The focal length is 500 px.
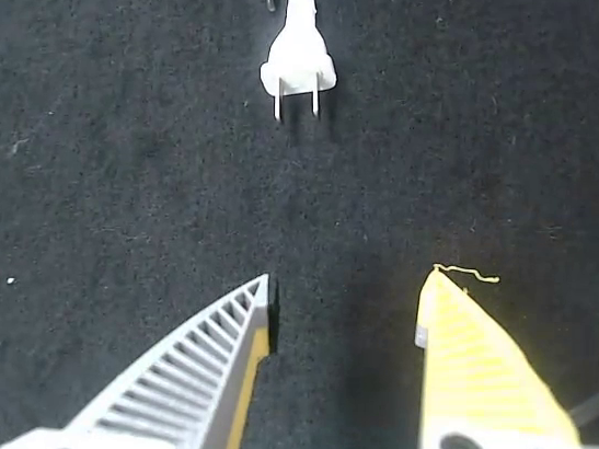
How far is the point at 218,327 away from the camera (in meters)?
0.108

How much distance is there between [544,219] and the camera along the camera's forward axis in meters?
0.147

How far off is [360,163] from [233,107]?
0.050 m

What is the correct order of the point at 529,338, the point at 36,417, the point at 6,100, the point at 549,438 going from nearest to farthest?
the point at 549,438, the point at 529,338, the point at 36,417, the point at 6,100

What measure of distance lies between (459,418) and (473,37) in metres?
0.127

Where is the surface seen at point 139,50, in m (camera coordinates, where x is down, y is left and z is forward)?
(-0.065, 0.060, 0.186)

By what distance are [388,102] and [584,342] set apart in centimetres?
9.1

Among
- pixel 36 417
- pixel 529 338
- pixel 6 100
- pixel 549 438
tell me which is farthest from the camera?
pixel 6 100

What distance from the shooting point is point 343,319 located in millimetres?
150

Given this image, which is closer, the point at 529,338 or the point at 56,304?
the point at 529,338

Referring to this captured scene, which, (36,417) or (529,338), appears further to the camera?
(36,417)

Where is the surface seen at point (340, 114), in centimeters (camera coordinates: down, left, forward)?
(-3.7, -1.4, 16.6)

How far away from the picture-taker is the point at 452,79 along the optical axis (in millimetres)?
161

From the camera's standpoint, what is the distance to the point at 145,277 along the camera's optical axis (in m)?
0.165

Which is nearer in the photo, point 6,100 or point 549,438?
point 549,438

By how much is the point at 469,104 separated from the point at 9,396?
0.577ft

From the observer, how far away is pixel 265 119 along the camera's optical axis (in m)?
0.170

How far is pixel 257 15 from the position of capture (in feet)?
0.592

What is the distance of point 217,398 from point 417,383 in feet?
0.240

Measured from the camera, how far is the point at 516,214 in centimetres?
14.8

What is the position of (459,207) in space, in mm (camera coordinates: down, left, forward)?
(-5, -49, 152)

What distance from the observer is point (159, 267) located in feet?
0.539

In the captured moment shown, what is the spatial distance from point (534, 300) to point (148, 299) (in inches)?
4.62
